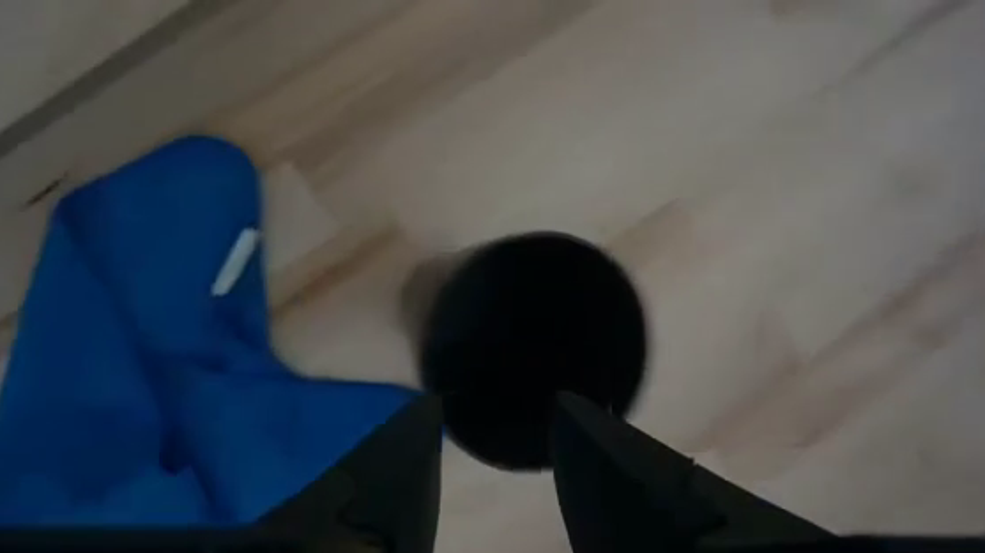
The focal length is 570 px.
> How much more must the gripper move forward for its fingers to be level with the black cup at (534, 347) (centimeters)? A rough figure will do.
8 cm.
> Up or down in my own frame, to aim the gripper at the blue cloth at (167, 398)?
Down.
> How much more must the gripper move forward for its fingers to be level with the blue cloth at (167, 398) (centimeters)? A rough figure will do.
15 cm.
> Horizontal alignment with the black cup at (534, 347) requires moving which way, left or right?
Right.
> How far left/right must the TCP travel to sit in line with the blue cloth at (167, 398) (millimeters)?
144 mm left.
